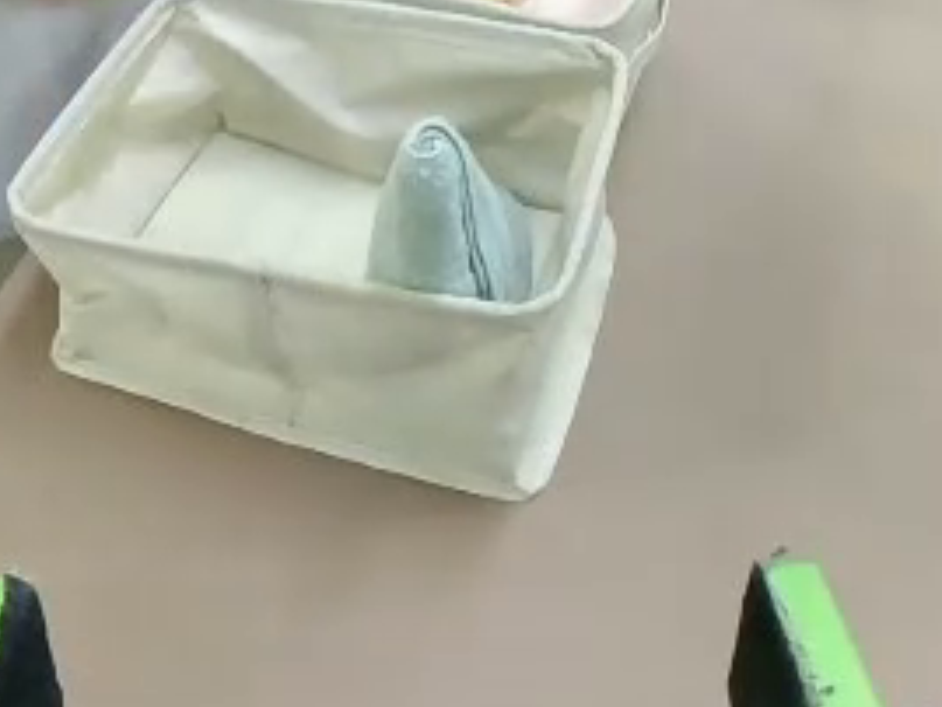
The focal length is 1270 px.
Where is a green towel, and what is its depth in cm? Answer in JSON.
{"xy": [449, 236], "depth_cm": 55.4}
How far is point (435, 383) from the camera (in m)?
0.588
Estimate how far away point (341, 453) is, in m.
0.645
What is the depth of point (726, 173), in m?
0.805
